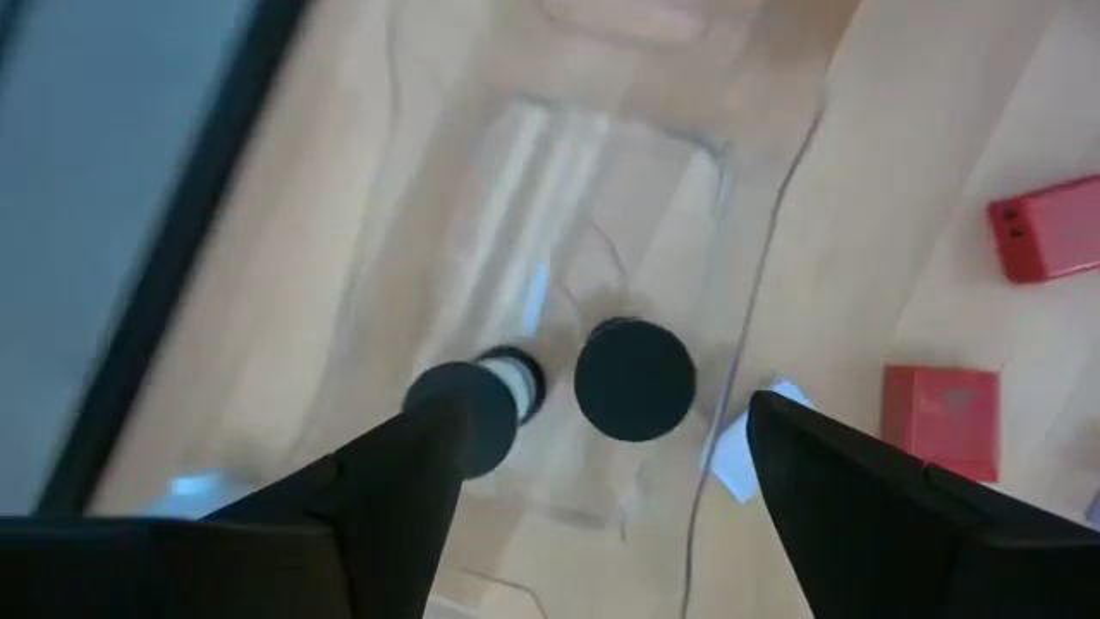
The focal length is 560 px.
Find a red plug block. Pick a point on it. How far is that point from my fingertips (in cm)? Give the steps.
Where the fingertips would meet: pixel (606, 412), depth ≈ 11.0 cm
Red plug block: pixel (1044, 222), depth ≈ 26.8 cm
Ahead = object depth - fingertip depth = 26.8 - 11.0 = 15.8 cm
Right of the fingertips ≈ 22.8 cm
Down from the fingertips ≈ -6.4 cm
Total distance = sqrt(ahead^2 + right^2 + down^2) = sqrt(15.8^2 + 22.8^2 + (-6.4)^2) = 28.5 cm
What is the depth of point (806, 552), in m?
0.085
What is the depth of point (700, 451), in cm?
30.8
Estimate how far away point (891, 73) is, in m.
0.299
